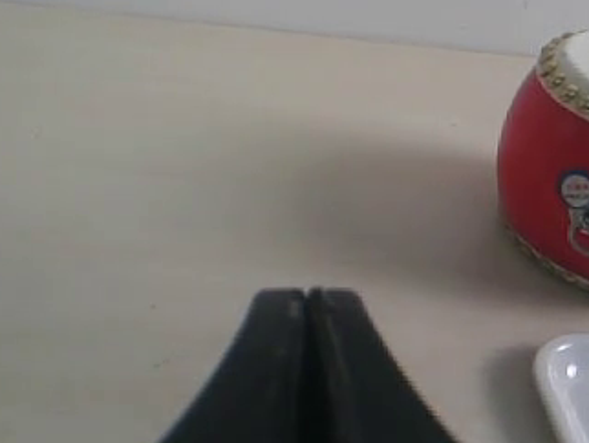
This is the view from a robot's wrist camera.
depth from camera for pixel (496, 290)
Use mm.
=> 488 mm
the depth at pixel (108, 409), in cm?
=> 39.0 cm
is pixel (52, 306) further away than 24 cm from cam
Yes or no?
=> Yes
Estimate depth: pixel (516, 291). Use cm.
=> 48.9 cm
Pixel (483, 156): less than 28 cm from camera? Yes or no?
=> No
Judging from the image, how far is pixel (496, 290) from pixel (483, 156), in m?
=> 0.144 m
